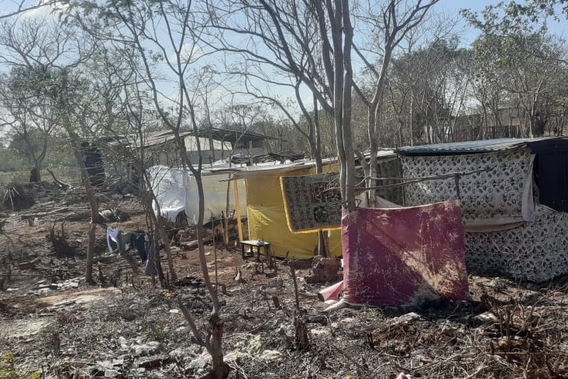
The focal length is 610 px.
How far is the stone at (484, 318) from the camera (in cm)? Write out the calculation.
Edges: (473, 319), (497, 317)
True size: about 23.0 cm
Size in pixels = sqrt((497 - 473)^2 + (319 - 317)^2) = 24 px
Depth = focal length * true size / size in pixels = 610 * 23.0 / 24 = 584.6 cm
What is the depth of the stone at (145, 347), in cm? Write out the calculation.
Edges: (130, 350), (160, 345)
True size: about 29.2 cm
Size in pixels = sqrt((160 - 130)^2 + (350 - 345)^2) = 30 px
Depth = focal length * true size / size in pixels = 610 * 29.2 / 30 = 593.7 cm
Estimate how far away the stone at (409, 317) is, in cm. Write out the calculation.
Edges: (394, 321), (420, 314)
True size: about 26.9 cm
Size in pixels = sqrt((420 - 394)^2 + (321 - 314)^2) = 27 px
Depth = focal length * true size / size in pixels = 610 * 26.9 / 27 = 607.7 cm
